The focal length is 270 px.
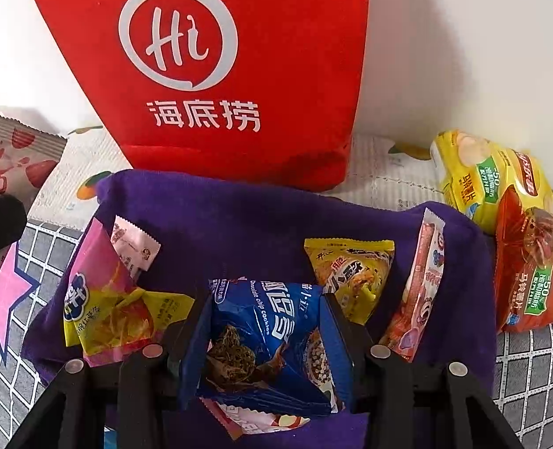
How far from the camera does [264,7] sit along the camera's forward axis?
0.351 feet

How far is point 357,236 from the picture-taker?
0.670 ft

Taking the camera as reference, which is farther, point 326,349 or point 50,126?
point 50,126

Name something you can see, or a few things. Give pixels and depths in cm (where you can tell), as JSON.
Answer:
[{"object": "pink-and-yellow packet", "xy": [102, 309], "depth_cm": 14.1}, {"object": "yellow chip bag", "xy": [486, 182], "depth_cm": 18.6}, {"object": "pink stick packet", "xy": [420, 283], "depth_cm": 15.9}, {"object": "purple cloth", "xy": [239, 221], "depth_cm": 21.8}, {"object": "orange chip bag", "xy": [543, 279]}, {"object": "yellow packet", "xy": [349, 274], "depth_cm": 15.5}]

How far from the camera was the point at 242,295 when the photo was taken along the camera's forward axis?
107mm

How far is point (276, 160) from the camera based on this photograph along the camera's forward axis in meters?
0.211

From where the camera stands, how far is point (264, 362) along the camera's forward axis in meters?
0.094

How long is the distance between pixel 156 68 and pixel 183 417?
0.802ft

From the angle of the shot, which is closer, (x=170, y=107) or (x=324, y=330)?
(x=324, y=330)

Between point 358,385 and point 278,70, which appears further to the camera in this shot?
point 278,70

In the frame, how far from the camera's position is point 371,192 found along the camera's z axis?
25.2 centimetres

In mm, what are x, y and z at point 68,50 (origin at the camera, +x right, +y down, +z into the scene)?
(-160, -138, 130)

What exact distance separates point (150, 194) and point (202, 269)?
0.085m

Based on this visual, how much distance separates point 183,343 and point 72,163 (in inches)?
14.78

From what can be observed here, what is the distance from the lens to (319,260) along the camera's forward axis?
0.595ft

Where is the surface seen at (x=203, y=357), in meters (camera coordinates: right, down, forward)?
(-0.026, 0.048, 0.087)

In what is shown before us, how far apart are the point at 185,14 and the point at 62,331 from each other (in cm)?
24.6

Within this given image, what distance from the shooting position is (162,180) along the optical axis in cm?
22.3
